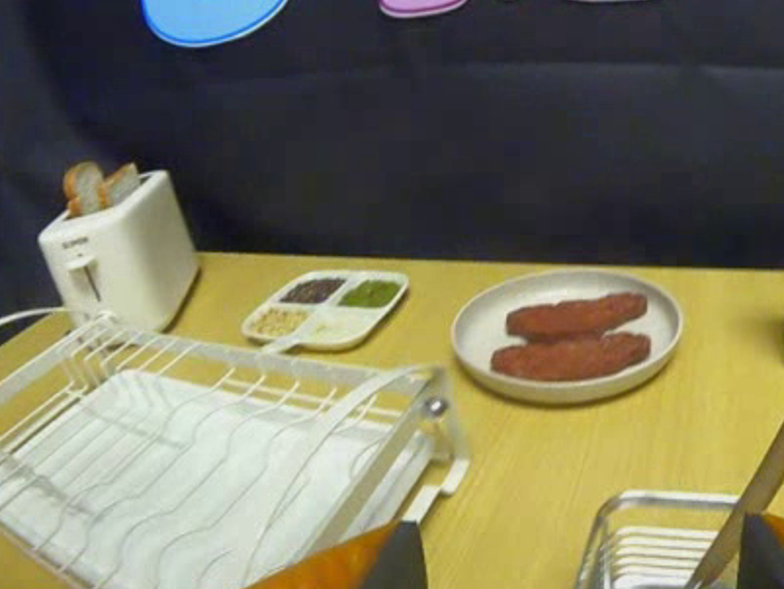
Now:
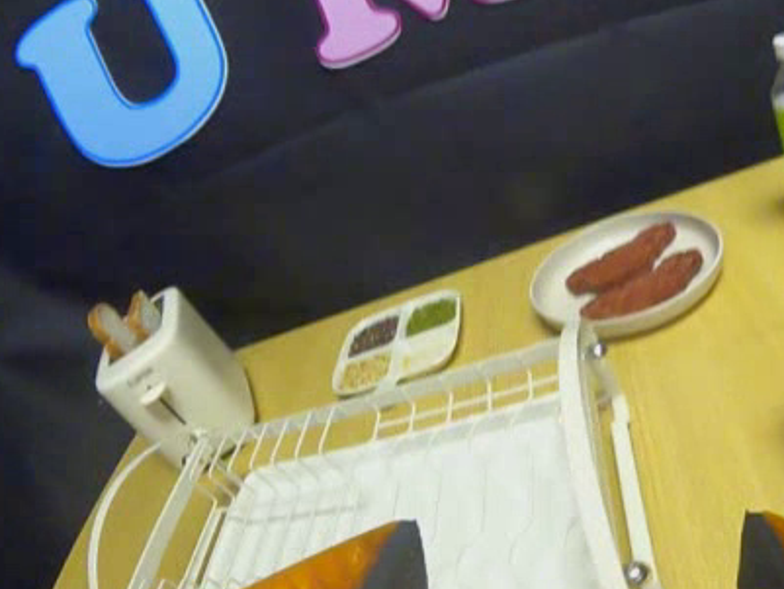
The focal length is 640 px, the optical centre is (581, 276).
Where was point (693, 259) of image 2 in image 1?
[639, 346]
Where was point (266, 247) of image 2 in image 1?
[268, 167]
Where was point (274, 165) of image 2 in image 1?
[302, 95]
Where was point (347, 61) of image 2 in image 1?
[404, 13]
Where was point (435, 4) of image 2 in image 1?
out of view
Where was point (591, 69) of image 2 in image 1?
[651, 102]
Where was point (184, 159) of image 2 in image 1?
[228, 56]
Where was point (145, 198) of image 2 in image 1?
[183, 80]
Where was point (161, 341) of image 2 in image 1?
[111, 216]
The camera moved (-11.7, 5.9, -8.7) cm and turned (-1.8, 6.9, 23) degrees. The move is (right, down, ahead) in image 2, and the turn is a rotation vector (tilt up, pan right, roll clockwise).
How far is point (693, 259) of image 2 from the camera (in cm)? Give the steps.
In image 1: (639, 346)
Lens distortion: too large to triangulate
Depth by eye ~ 60.9 cm
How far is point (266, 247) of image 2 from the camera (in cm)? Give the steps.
In image 1: (268, 167)
Lens distortion: too large to triangulate
Depth by eye ~ 81.9 cm
